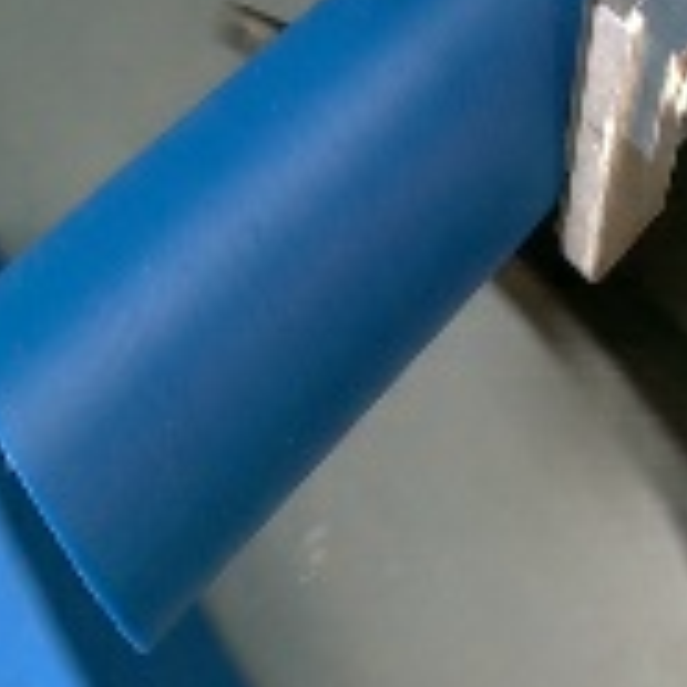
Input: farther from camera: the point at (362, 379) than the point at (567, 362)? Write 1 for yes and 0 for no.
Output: 0
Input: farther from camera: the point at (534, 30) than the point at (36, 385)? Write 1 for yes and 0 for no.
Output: 1
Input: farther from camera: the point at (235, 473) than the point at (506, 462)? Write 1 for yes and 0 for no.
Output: 0
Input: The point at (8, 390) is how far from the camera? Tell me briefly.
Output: Somewhere near 4.2 inches.
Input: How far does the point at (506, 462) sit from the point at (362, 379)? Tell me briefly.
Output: Around 4.1 inches.
